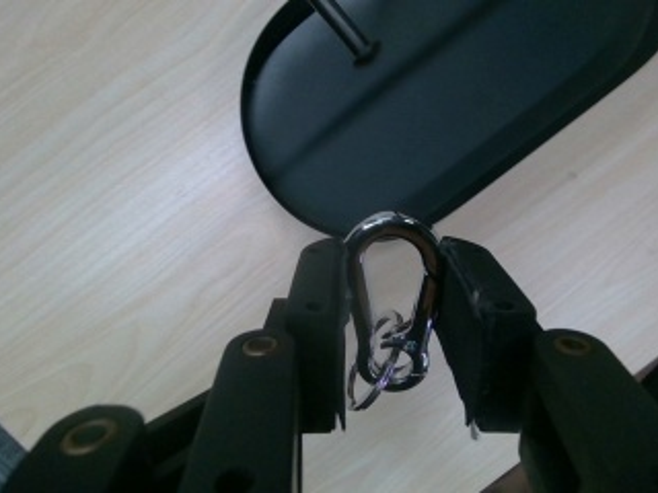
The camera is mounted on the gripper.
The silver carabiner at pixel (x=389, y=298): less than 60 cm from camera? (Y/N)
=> Y
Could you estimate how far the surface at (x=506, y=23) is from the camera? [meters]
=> 0.277 m from the camera.
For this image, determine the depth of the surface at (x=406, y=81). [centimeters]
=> About 28.0 cm from the camera.
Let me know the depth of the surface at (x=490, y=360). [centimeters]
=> Around 7.4 cm.
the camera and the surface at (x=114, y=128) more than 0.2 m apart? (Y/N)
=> Y
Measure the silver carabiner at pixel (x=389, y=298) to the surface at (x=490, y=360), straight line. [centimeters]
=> Around 22.8 cm, point to point.
